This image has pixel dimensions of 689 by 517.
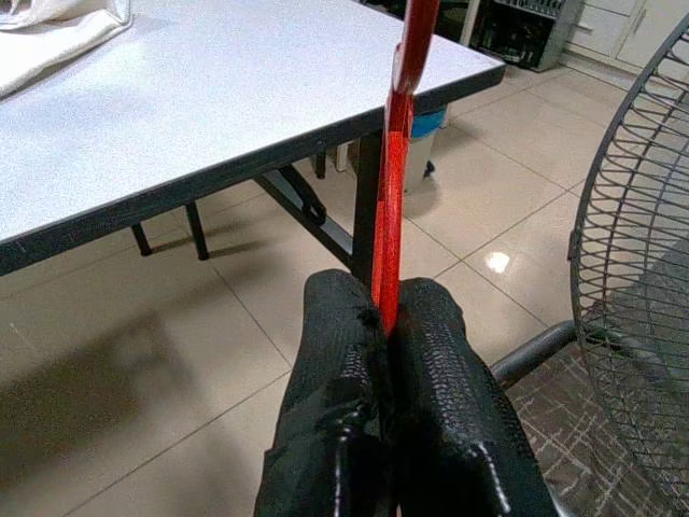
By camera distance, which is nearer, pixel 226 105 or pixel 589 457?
pixel 226 105

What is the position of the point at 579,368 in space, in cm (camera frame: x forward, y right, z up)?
(46.0, 25.4, -12.0)

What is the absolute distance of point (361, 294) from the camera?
7.7 centimetres

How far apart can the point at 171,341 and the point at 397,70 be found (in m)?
0.957

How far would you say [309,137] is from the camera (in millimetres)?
240

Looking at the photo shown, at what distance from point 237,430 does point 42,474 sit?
1.117 feet

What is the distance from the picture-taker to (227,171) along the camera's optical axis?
0.715ft

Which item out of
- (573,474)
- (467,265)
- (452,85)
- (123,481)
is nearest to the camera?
(452,85)

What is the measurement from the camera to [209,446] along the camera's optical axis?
2.632 feet

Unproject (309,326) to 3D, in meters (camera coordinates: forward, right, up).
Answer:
(0.072, -0.006, -0.012)

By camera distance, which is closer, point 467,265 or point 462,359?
point 462,359

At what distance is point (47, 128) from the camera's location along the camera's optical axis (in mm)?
222

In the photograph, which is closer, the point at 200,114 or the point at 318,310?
the point at 318,310

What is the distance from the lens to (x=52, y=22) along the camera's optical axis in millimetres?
320

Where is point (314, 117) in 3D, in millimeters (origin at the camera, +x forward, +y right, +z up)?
(244, -16, 78)

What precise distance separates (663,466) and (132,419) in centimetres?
82.8

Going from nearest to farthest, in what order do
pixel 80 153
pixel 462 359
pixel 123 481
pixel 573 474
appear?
pixel 462 359 < pixel 80 153 < pixel 573 474 < pixel 123 481

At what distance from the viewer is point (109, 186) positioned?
0.191m

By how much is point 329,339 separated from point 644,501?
451 mm

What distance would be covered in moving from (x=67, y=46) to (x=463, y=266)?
3.350 feet

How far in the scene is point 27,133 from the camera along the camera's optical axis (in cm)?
21.9

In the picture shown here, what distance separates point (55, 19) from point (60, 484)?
775 mm

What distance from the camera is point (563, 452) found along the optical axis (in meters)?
0.399
